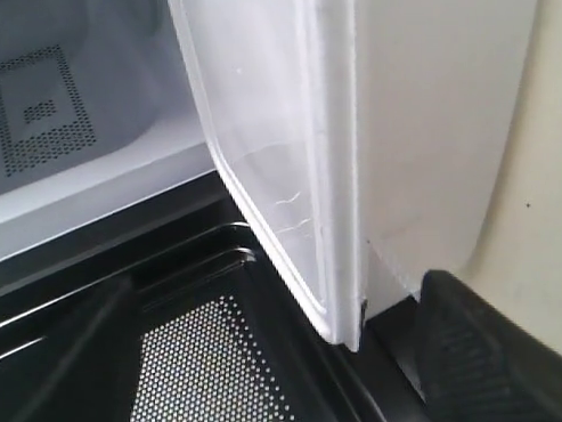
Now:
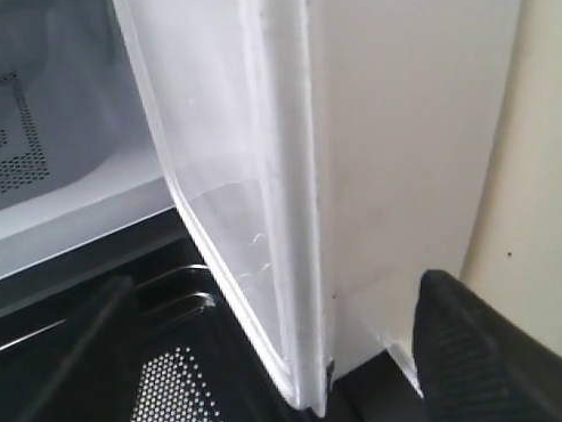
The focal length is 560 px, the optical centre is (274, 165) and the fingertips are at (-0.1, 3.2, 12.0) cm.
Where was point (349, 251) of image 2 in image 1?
[382, 202]
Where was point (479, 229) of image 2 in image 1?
[501, 184]
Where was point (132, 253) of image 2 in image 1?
[177, 213]
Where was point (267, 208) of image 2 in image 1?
[310, 163]
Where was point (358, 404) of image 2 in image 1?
[387, 343]
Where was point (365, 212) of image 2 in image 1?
[397, 166]
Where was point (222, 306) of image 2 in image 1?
[263, 259]
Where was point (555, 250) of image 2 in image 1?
out of view
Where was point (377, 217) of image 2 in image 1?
[408, 171]
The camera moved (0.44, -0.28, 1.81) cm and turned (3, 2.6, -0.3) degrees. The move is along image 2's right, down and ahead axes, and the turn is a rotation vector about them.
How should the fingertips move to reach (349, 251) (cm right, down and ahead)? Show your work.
Match in image 1: (382, 202)
Lens distortion: small
Without the rotation = (382, 202) rotated by (-3, -2.6, 0.3) degrees = (356, 232)
Disparity in y = 232 - 251 = -19 px
Pixels from centre = 232 - 165 = 67 px
Depth = (focal length × move down - pixels from centre × move ahead) / disparity = (560 × (-0.28) - 67 × 1.81) / (-19) = (-156.8 - 121.27) / (-19) = -278.07 / (-19) = 14.6 cm
Right of the camera = (x - centre x) × depth / focal length = (349 - 274) × 14.6 / 560 = 2.0 cm
Down from the camera = (y - centre y) × depth / focal length = (251 - 165) × 14.6 / 560 = 2.2 cm
From the fingertips = (right, down, depth) - fingertips = (2.0, 2.2, 14.6) - (-0.1, 3.2, 12.0) = (2.1, -1.0, 2.6) cm
Would closing now pinch that exact spot? no
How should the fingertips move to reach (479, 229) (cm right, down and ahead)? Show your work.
Match in image 1: (501, 184)
Lens distortion: small
Without the rotation = (501, 184) rotated by (-3, -2.6, 0.3) degrees = (472, 214)
Disparity in y = 214 - 229 = -15 px
Pixels from centre = 214 - 165 = 49 px
Depth = (focal length × move down - pixels from centre × move ahead) / disparity = (560 × (-0.28) - 49 × 1.81) / (-15) = (-156.8 - 88.69) / (-15) = -245.49 / (-15) = 16.4 cm
Right of the camera = (x - centre x) × depth / focal length = (479 - 274) × 16.4 / 560 = 6.0 cm
Down from the camera = (y - centre y) × depth / focal length = (229 - 165) × 16.4 / 560 = 1.9 cm
From the fingertips = (right, down, depth) - fingertips = (6.0, 1.9, 16.4) - (-0.1, 3.2, 12.0) = (6.1, -1.3, 4.4) cm
Would closing now pinch that exact spot? no
